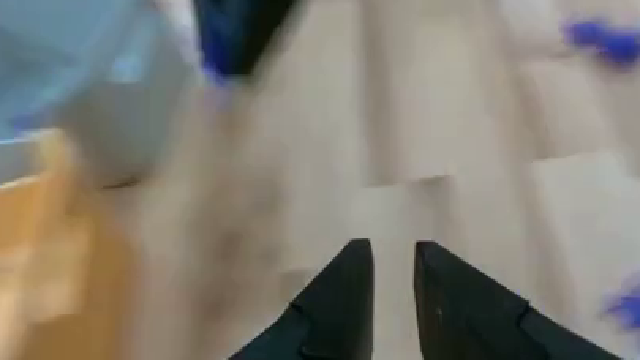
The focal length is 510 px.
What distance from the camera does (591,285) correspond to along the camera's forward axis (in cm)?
21.5

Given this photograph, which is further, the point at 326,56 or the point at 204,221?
the point at 326,56

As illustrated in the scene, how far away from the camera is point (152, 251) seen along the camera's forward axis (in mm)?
294

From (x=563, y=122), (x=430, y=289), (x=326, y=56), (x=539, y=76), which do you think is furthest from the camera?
(x=326, y=56)

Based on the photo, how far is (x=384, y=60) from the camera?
0.331 m

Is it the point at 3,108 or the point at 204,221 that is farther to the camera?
the point at 3,108

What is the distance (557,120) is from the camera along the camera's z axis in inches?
10.51

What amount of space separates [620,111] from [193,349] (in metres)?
0.249

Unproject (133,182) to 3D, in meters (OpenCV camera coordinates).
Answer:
(-0.118, 0.001, 0.330)

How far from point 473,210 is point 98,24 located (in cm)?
30.5

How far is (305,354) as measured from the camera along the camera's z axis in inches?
2.42

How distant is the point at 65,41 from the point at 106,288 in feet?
0.785

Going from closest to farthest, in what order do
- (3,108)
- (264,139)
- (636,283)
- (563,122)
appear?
1. (636,283)
2. (563,122)
3. (264,139)
4. (3,108)

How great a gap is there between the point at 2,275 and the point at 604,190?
1.095ft

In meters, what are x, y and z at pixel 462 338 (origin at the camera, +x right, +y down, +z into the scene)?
(0.021, 0.023, 0.073)

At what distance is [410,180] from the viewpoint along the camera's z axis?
0.893ft

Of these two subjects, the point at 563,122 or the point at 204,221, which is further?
the point at 204,221

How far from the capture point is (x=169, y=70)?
350 millimetres

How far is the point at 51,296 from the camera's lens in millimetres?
211

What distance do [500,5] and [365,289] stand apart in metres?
0.303

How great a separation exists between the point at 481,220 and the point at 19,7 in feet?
1.197

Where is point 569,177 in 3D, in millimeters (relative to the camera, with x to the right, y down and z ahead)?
(123, -1, 246)

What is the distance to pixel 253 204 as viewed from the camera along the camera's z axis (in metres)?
0.293
